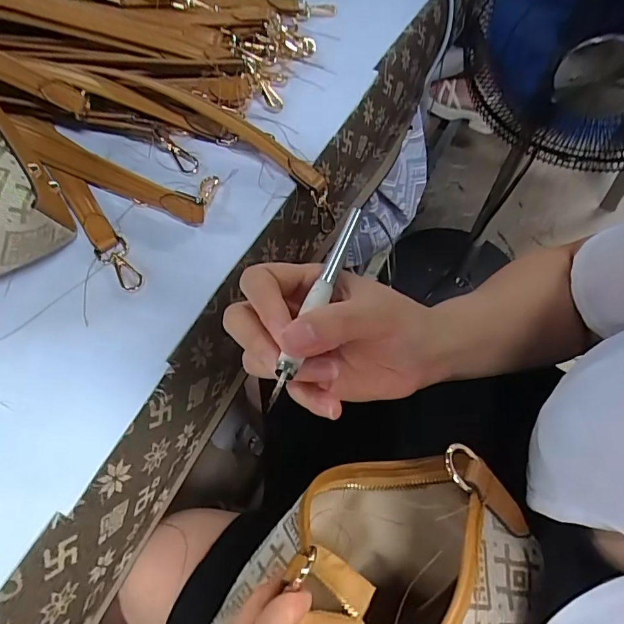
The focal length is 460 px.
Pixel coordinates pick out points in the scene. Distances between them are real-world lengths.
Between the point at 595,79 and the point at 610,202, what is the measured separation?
91.8 cm

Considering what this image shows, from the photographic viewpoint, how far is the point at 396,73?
18.32 inches

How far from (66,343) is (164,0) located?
335mm

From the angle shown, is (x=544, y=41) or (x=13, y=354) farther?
(x=544, y=41)

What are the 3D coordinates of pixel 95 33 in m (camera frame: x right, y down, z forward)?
(-0.188, -0.242, 0.401)

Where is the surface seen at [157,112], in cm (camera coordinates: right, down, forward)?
(-12.8, -16.5, 38.2)

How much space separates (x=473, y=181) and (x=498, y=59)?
2.835ft

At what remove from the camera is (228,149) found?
387 millimetres

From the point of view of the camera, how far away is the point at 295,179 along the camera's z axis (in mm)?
366

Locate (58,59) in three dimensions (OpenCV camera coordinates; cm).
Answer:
(-21.5, -21.4, 39.0)

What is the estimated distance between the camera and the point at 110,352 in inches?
11.75

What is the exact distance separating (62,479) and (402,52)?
1.565 ft

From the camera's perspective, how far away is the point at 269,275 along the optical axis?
234 mm

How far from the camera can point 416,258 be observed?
1.114 metres

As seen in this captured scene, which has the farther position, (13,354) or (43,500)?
(13,354)

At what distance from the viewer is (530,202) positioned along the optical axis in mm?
1257

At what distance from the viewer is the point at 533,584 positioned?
23.9 centimetres

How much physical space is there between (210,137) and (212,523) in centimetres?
32.2

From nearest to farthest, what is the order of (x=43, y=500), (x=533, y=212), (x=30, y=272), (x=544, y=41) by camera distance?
(x=43, y=500), (x=30, y=272), (x=544, y=41), (x=533, y=212)

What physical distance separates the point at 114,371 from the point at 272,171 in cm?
19.4

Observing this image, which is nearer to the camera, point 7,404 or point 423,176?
point 7,404

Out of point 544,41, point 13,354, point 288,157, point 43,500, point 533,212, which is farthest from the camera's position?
point 533,212

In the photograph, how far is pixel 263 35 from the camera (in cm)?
42.4
